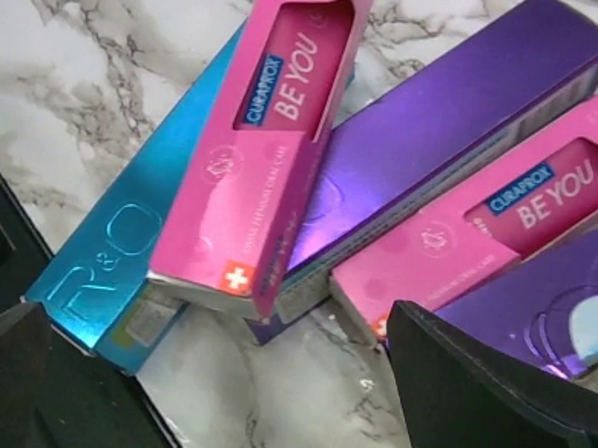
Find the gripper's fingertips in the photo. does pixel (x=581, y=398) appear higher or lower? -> Lower
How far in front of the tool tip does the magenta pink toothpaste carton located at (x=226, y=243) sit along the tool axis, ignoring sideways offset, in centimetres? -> Roughly 4.4 centimetres
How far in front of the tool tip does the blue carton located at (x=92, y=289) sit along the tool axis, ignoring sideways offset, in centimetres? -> Roughly 5.6 centimetres
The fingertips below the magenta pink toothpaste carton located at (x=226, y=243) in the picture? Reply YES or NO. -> YES
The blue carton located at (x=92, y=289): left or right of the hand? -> Left
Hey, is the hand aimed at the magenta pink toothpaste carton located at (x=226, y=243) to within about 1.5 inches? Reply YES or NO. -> YES
